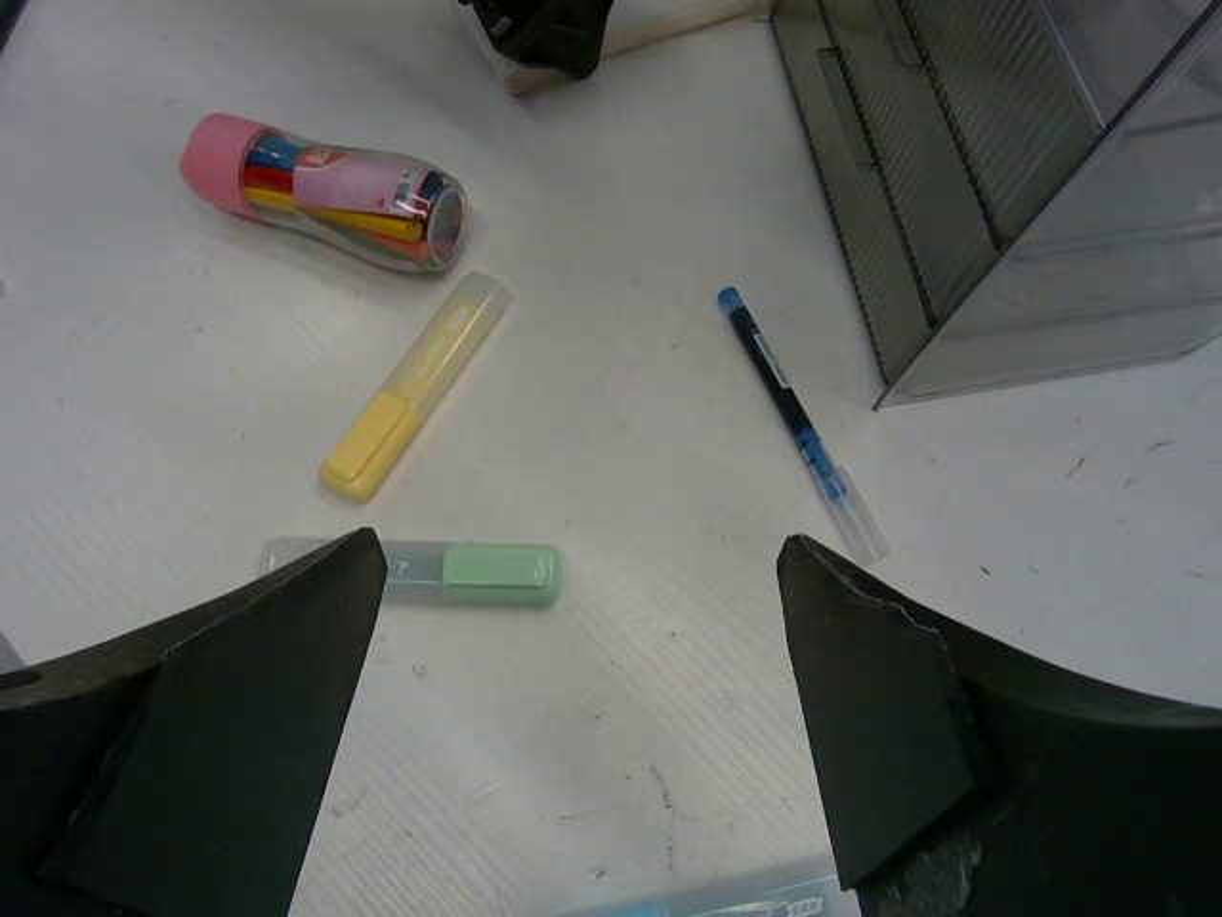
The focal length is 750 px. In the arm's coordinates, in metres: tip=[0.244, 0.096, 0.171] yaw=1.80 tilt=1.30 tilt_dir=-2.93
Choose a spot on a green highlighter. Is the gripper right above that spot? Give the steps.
Green highlighter: pixel (426, 572)
Where the gripper would land: (576, 671)
Offset right in the image ≈ -0.061 m
Offset up in the image ≈ 0.038 m
Image right, in the arm's axes = (cos(yaw), sin(yaw)) = (cos(1.80), sin(1.80)) = (-0.227, 0.974)
Image up, in the arm's axes = (-sin(yaw), cos(yaw)) = (-0.974, -0.227)
Move = offset right × image right + offset up × image up = -0.061 × (-0.227, 0.974) + 0.038 × (-0.974, -0.227) = (-0.023, -0.068) m
Goal = tip + move = (0.244, 0.096) + (-0.023, -0.068) = (0.221, 0.028) m
Distance to move = √((-0.023)² + (-0.068)²) = 0.072 m
Lined up (within 0.02 m)? 0.072 ≥ 0.02, so no
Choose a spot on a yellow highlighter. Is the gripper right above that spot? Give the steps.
Yellow highlighter: pixel (371, 447)
Where the gripper would land: (576, 671)
Offset right in the image ≈ -0.087 m
Offset up in the image ≈ 0.086 m
Image right, in the arm's axes = (cos(yaw), sin(yaw)) = (cos(1.80), sin(1.80)) = (-0.227, 0.974)
Image up, in the arm's axes = (-sin(yaw), cos(yaw)) = (-0.974, -0.227)
Move = offset right × image right + offset up × image up = -0.087 × (-0.227, 0.974) + 0.086 × (-0.974, -0.227) = (-0.064, -0.104) m
Goal = tip + move = (0.244, 0.096) + (-0.064, -0.104) = (0.180, -0.008) m
Distance to move = √((-0.064)² + (-0.104)²) = 0.122 m
Lined up (within 0.02 m)? 0.122 ≥ 0.02, so no
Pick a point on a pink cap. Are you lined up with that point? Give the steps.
Pink cap: pixel (214, 157)
Where the gripper would land: (576, 671)
Offset right in the image ≈ -0.168 m
Offset up in the image ≈ 0.216 m
Image right, in the arm's axes = (cos(yaw), sin(yaw)) = (cos(1.80), sin(1.80)) = (-0.227, 0.974)
Image up, in the arm's axes = (-sin(yaw), cos(yaw)) = (-0.974, -0.227)
Move = offset right × image right + offset up × image up = -0.168 × (-0.227, 0.974) + 0.216 × (-0.974, -0.227) = (-0.172, -0.213) m
Goal = tip + move = (0.244, 0.096) + (-0.172, -0.213) = (0.072, -0.117) m
Distance to move = √((-0.172)² + (-0.213)²) = 0.274 m
Lined up (within 0.02 m)? 0.274 ≥ 0.02, so no
